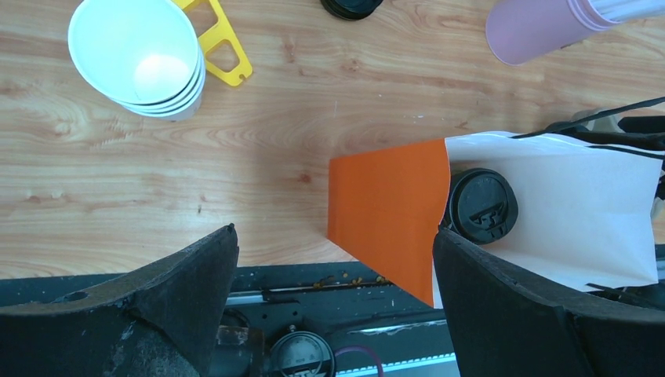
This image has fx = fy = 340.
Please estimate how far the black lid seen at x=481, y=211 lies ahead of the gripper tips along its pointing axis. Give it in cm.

14.5 cm.

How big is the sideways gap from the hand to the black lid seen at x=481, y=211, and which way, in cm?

16.3 cm to the right.

